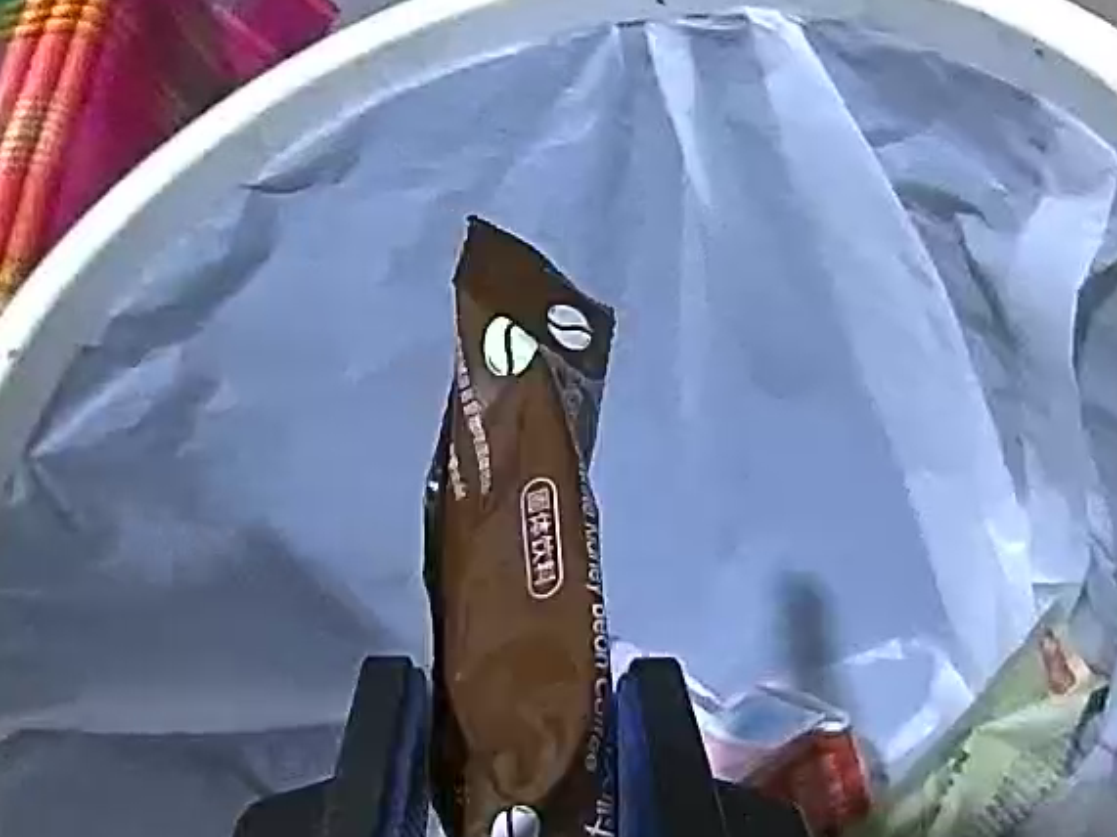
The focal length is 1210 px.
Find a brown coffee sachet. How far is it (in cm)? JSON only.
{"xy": [521, 677], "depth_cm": 11.8}
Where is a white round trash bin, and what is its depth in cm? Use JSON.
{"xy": [979, 333], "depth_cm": 24.2}
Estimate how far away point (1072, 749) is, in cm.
22.7
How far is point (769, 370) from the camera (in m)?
0.285
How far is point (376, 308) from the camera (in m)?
0.280
